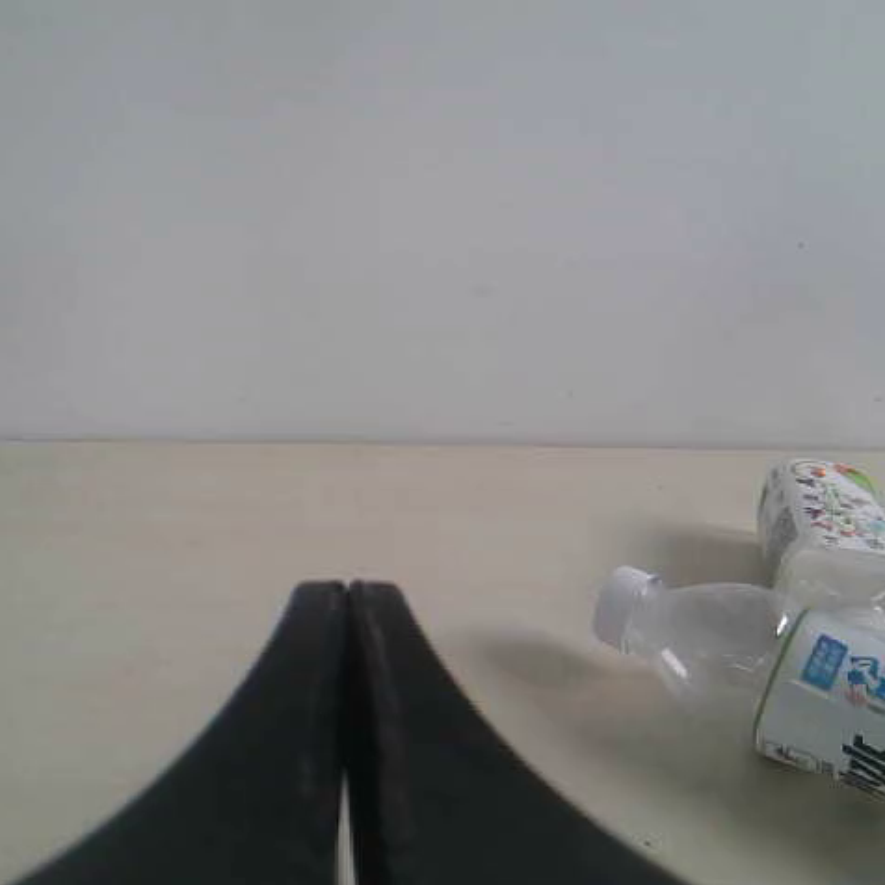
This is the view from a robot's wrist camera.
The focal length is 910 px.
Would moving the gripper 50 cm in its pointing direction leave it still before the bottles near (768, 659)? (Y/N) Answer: N
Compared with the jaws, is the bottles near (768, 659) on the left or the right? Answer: right
